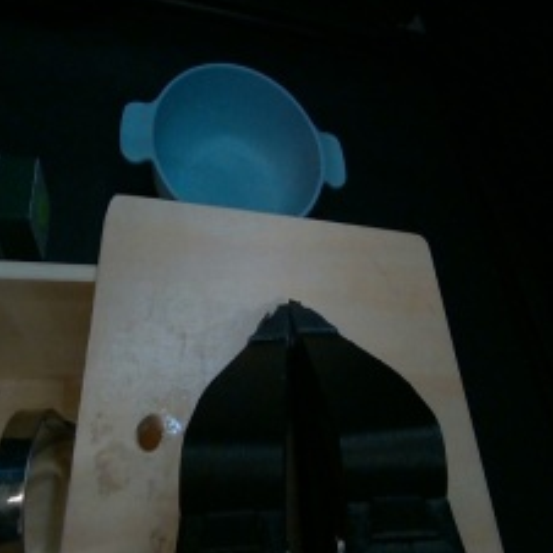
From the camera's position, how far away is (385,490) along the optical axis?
0.071 m

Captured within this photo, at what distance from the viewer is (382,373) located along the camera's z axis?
0.298ft

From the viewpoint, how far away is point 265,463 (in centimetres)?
7.0

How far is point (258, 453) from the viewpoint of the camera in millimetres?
71

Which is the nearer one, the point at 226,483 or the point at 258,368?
the point at 226,483

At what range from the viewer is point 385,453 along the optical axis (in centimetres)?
7.1

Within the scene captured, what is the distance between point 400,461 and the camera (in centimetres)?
7.1

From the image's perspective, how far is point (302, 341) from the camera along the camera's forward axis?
0.111 metres

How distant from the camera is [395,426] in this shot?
0.242 feet

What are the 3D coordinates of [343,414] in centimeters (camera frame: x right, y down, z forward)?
(1.4, 2.1, 7.8)

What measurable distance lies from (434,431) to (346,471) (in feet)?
0.058

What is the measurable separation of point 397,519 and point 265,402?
0.100 feet

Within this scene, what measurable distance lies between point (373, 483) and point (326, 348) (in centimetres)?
3.6

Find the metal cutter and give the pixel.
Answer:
[15,493]

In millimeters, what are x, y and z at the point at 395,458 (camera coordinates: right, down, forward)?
(22, 25, 71)

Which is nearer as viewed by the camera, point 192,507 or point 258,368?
point 192,507

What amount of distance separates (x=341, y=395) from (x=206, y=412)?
2.9 cm
